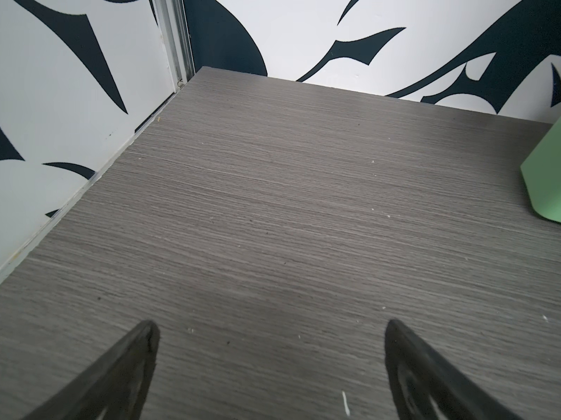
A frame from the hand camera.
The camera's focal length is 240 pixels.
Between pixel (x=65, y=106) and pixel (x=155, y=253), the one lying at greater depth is pixel (x=65, y=106).
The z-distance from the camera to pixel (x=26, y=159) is 8.6 inches.
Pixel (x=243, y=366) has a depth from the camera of 5.8 inches.
